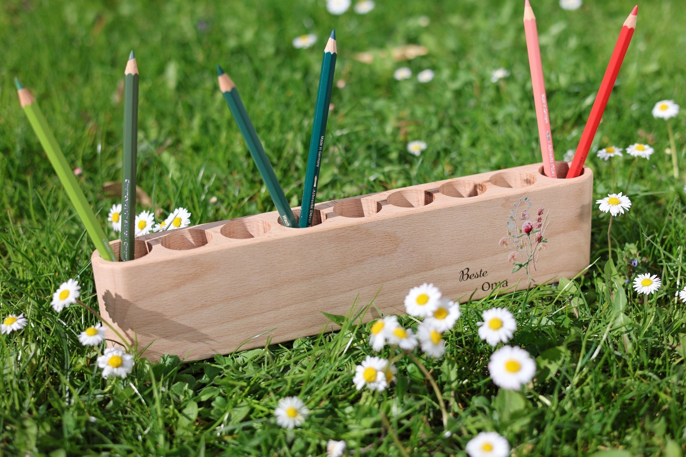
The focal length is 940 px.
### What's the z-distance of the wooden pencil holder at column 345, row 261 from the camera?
598 millimeters

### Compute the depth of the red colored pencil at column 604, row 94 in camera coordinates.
620 millimeters

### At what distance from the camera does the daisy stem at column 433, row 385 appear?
552 millimeters

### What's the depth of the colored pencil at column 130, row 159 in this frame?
567 millimeters

